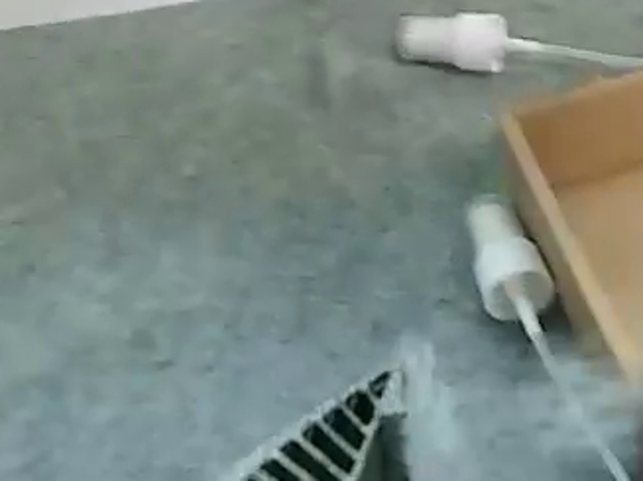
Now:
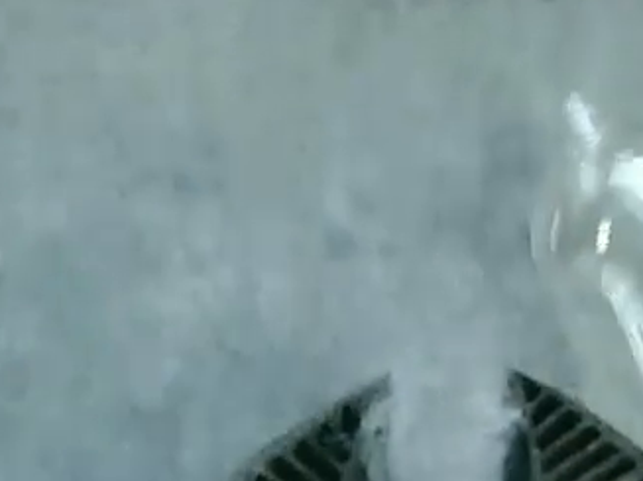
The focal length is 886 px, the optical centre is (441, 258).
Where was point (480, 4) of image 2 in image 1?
[147, 415]
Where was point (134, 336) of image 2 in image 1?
out of view
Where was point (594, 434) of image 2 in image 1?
on the gripper
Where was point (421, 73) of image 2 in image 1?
out of view
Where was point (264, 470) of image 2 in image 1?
on the gripper
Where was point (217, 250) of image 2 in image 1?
out of view
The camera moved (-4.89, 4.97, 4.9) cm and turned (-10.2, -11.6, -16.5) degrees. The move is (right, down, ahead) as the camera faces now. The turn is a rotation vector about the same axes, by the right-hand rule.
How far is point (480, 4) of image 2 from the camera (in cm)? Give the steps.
Same point in image 1: (147, 415)
Lens distortion: small
Corrected for the turn = (147, 415) rotated by (10.2, 11.6, 16.5) degrees = (327, 194)
Parallax in y = 194 - 4 = 190 px
Pixels from centre = 194 - 258 = -64 px
Depth = (focal length * move down - pixels from centre * move ahead) / parallax = (886 * 4.97 - (-64) * 4.9) / 190 = (4403.42 - (-313.6)) / 190 = 4717.02 / 190 = 24.8 cm
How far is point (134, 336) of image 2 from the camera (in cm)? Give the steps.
Same point in image 1: out of view, so can't triangulate
Estimated depth: about 21.3 cm
